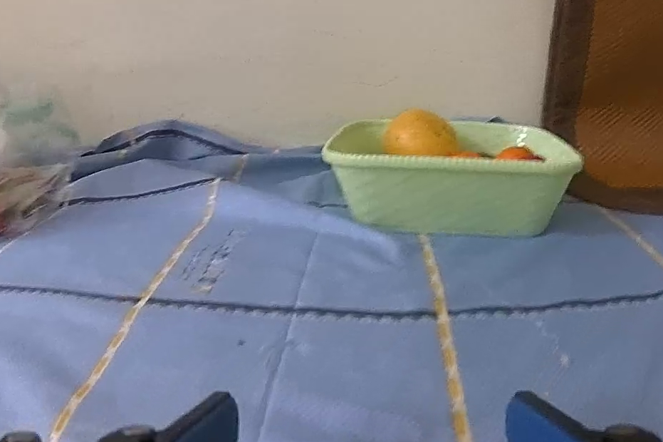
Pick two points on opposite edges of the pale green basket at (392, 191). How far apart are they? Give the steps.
Actual size ≈ 15.2 cm
Opposite edges: (335, 172), (569, 182)
Size in the image = √((569 − 335)² + (182 − 172)²) = 234 px
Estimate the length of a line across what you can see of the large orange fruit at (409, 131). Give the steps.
Actual size ≈ 5.7 cm
Opposite edges: (385, 131), (454, 133)
Size in the image = √((454 − 385)² + (133 − 131)²) = 69 px
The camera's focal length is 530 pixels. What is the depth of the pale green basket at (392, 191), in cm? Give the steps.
Distance from the camera = focal length × actual size / size in the image = 530 × 15.2 / 234 = 34.4 cm
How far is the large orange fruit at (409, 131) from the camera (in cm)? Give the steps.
Distance from the camera = focal length × actual size / size in the image = 530 × 5.7 / 69 = 43.8 cm
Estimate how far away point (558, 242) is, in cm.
34.3
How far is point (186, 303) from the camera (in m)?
0.271
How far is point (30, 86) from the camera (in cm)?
38.0
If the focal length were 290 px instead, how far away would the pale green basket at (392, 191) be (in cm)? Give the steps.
Distance from the camera = focal length × actual size / size in the image = 290 × 15.2 / 234 = 18.8 cm
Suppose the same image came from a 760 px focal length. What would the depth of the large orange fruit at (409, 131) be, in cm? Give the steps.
Distance from the camera = focal length × actual size / size in the image = 760 × 5.7 / 69 = 62.8 cm
